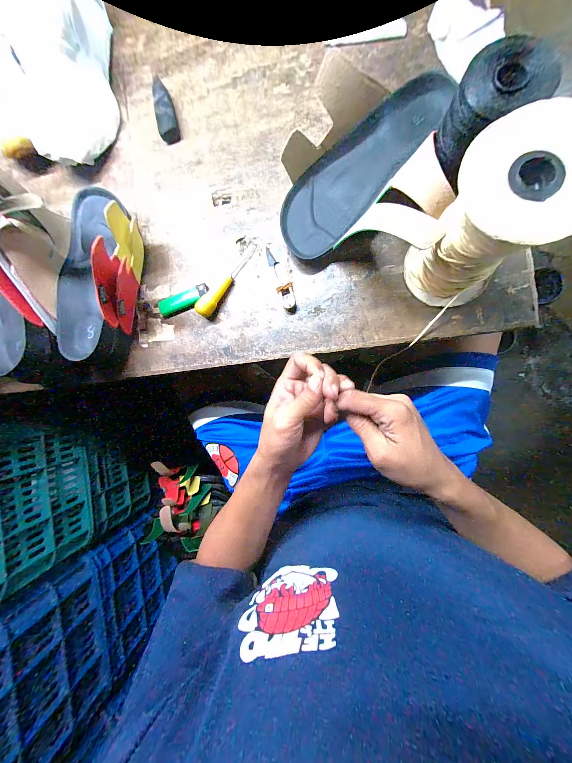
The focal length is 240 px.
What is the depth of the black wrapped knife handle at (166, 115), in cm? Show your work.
Edge pixels: (157, 76), (171, 145)
Physical span ~ 10.8 cm
Apparent span = sqrt((171 - 157)**2 + (145 - 76)**2) = 70 px
Distance = focal length * physical span / apparent span = 240 * 10.8 / 70 = 37.0 cm
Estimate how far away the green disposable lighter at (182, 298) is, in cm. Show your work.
Edge pixels: (158, 309), (208, 289)
Physical span ~ 8.2 cm
Apparent span = sqrt((208 - 158)**2 + (309 - 289)**2) = 54 px
Distance = focal length * physical span / apparent span = 240 * 8.2 / 54 = 36.4 cm
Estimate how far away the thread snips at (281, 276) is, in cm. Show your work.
Edge pixels: (269, 247), (289, 314)
Physical span ~ 10.0 cm
Apparent span = sqrt((289 - 269)**2 + (314 - 247)**2) = 70 px
Distance = focal length * physical span / apparent span = 240 * 10.0 / 70 = 34.3 cm
